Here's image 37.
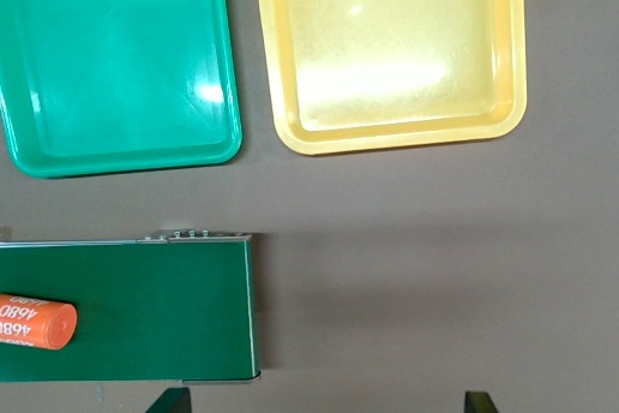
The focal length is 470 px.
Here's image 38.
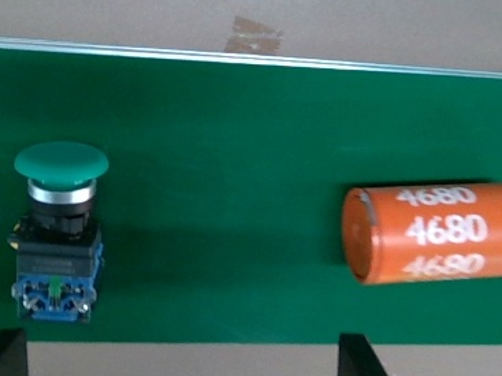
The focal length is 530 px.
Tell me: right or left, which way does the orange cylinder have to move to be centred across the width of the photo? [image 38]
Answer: left
